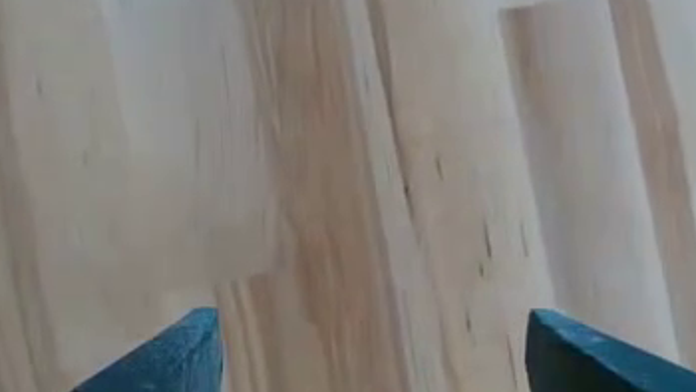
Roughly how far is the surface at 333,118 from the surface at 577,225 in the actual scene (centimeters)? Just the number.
9.7

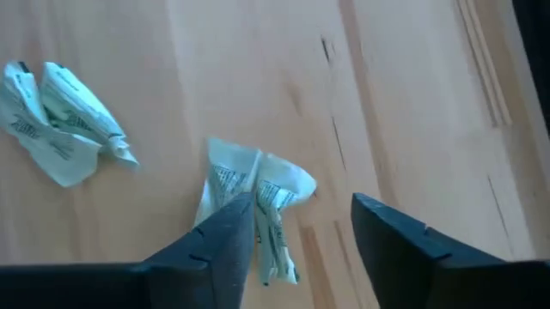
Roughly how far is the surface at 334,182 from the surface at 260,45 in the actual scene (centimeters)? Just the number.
8.0

